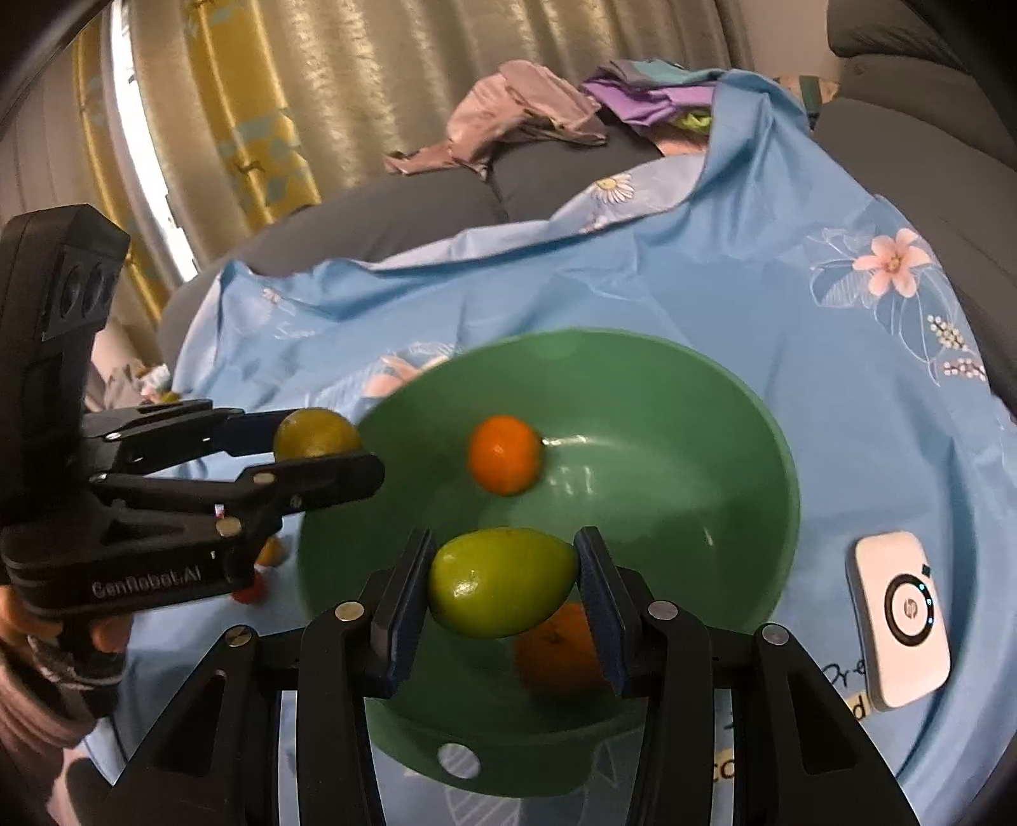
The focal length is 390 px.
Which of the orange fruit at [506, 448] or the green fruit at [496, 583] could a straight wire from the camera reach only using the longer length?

The orange fruit.

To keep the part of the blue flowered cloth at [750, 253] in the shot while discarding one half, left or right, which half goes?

Left.

